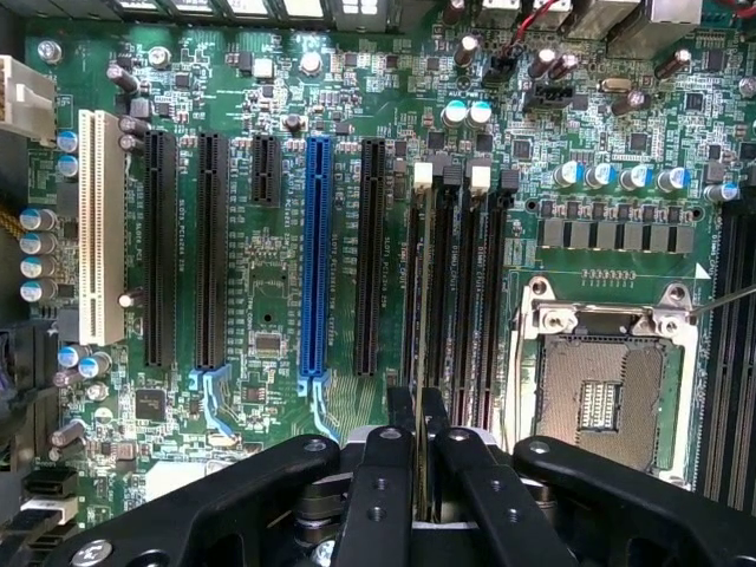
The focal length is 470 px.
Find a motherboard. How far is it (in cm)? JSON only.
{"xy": [285, 225], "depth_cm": 18.4}
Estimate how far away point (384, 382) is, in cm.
18.8
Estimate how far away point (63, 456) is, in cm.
18.1
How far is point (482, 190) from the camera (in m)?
0.166
